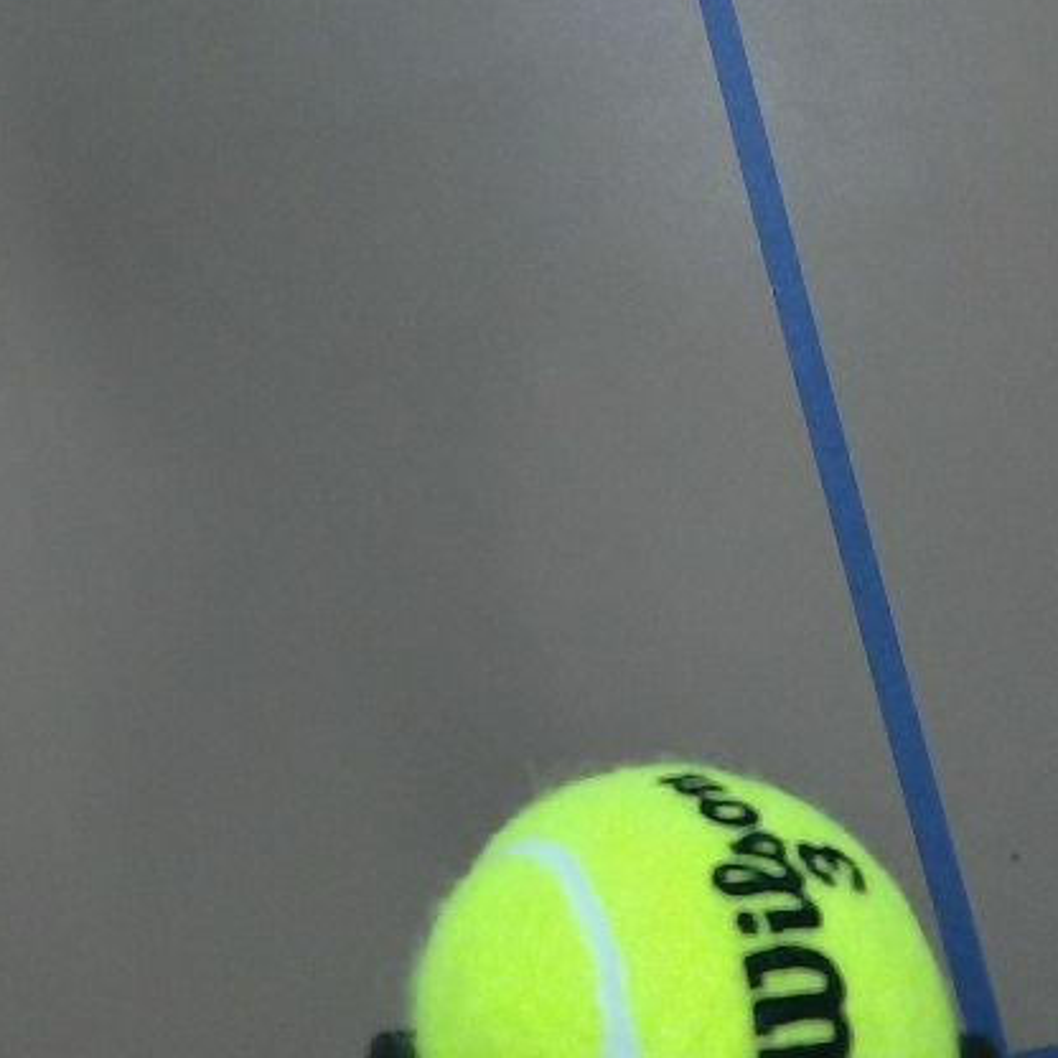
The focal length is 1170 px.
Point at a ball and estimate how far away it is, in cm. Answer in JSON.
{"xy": [662, 911], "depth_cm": 12.8}
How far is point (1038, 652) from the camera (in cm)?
34.2
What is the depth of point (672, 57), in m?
0.369
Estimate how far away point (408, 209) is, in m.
0.371
